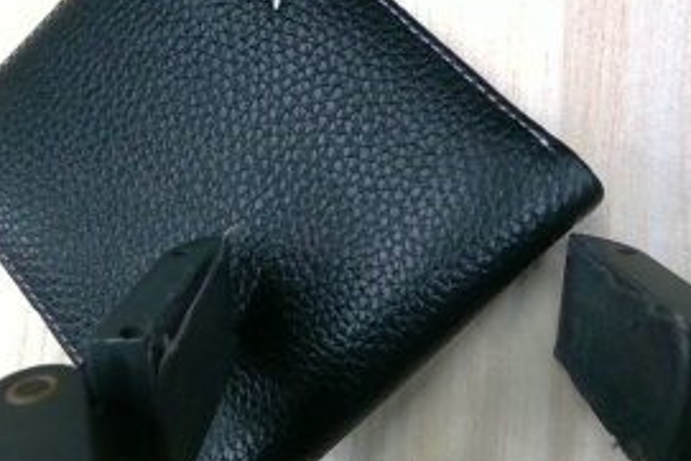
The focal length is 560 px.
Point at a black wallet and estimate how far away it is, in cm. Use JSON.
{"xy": [228, 95], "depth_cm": 11.2}
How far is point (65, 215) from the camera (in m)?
0.117
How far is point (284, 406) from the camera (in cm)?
9.9
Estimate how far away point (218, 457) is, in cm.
10.0
